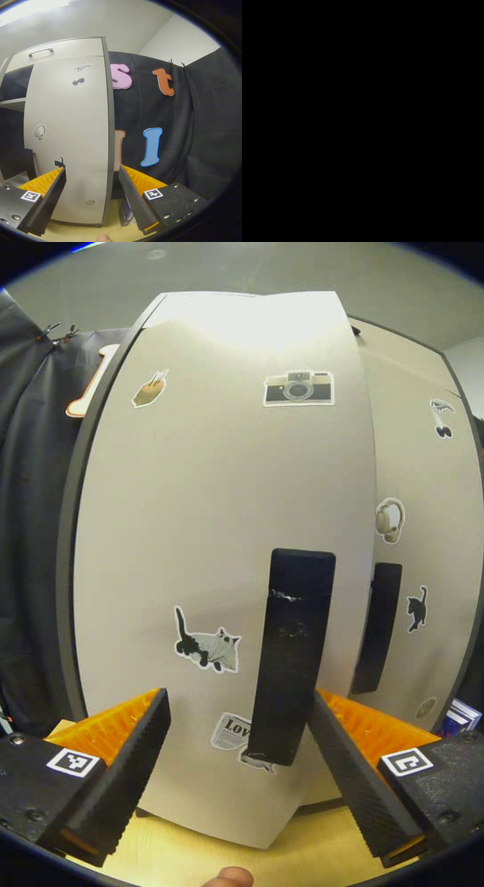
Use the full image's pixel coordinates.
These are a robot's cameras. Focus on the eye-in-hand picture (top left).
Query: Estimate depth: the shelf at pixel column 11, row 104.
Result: 25.1 cm
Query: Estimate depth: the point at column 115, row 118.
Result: 63.7 cm
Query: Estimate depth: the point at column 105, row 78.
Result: 29.6 cm
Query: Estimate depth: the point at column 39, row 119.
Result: 23.7 cm
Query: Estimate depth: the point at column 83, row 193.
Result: 25.1 cm
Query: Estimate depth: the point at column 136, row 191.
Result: 8.3 cm
